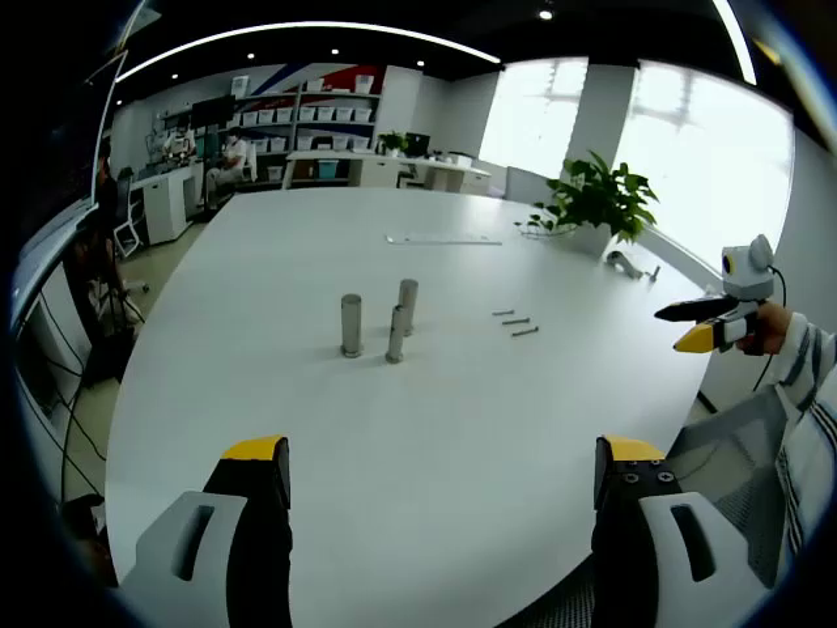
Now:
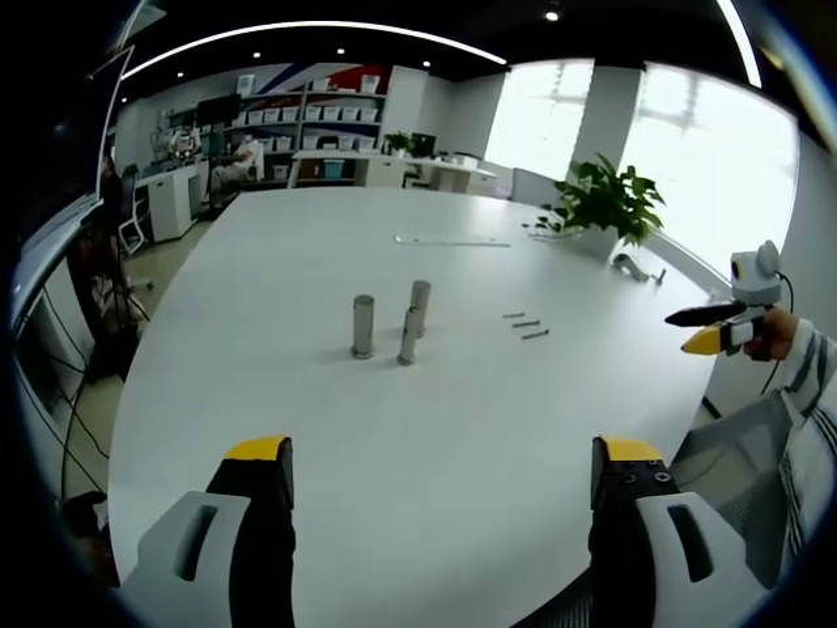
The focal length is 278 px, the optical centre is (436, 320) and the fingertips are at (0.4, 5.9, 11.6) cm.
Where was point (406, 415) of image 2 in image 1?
[394, 413]
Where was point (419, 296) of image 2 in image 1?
[406, 294]
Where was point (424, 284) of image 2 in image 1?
[411, 283]
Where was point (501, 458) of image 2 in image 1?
[492, 458]
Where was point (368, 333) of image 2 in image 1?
[356, 332]
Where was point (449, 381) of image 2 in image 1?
[437, 379]
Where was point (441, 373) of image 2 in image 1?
[431, 371]
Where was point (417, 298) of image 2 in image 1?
[405, 297]
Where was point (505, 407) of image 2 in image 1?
[495, 405]
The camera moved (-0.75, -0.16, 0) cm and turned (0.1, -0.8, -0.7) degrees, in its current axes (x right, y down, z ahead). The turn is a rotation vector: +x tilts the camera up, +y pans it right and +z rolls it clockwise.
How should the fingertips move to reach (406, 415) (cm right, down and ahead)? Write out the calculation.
Same point in image 1: (394, 413)
Lens distortion: small
Corrected for the turn = (394, 413) rotated by (-0.1, 0.8, 0.7) degrees = (397, 413)
Disparity in x = 397 - 406 = -9 px, too small to triangulate
Estimated depth ≈ 23.2 cm
Right of the camera ≈ -2.7 cm
Down from the camera ≈ 8.3 cm
From the fingertips = (right, down, depth) - fingertips = (-2.7, 8.3, 23.2) - (0.4, 5.9, 11.6) = (-3.1, 2.4, 11.6) cm
If I closed now, would that point be between the fingertips? no
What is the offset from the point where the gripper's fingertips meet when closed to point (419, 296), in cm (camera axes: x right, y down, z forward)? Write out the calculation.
Same point in image 1: (406, 294)
Lens distortion: small
Corrected for the turn = (406, 294) rotated by (-0.1, 0.8, 0.7) degrees = (410, 294)
Disparity in x = 410 - 419 = -9 px, too small to triangulate
Estimated depth ≈ 28.9 cm
Right of the camera = (x - centre x) * depth / focal length = (419 - 436) * 28.9 / 278 = -1.8 cm
Down from the camera = (y - centre y) * depth / focal length = (296 - 320) * 28.9 / 278 = -2.5 cm
From the fingertips = (right, down, depth) - fingertips = (-1.8, -2.5, 28.9) - (0.4, 5.9, 11.6) = (-2.2, -8.4, 17.3) cm
If I closed now, would that point be between the fingertips? no
